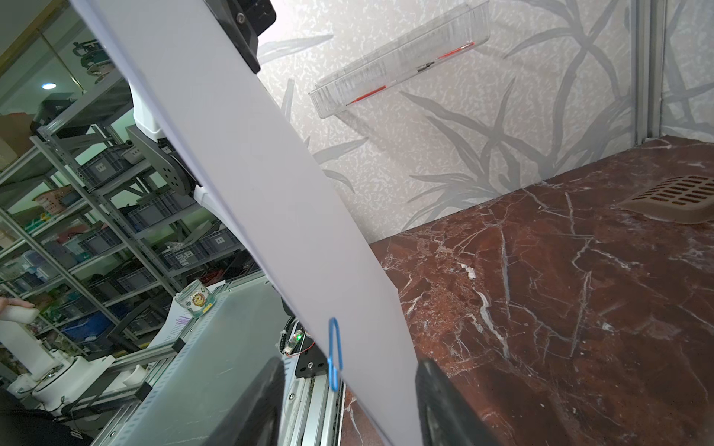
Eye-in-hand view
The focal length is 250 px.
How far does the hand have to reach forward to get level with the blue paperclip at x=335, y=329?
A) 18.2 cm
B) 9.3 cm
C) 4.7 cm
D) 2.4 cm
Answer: D
